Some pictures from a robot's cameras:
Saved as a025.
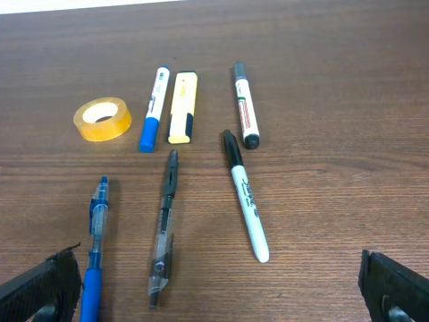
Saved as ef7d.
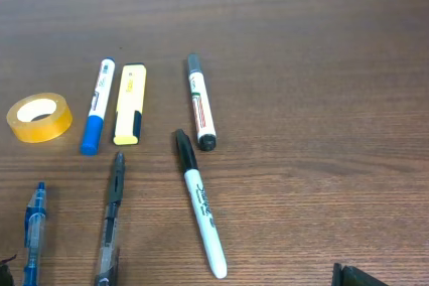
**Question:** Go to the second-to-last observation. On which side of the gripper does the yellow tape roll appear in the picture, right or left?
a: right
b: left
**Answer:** b

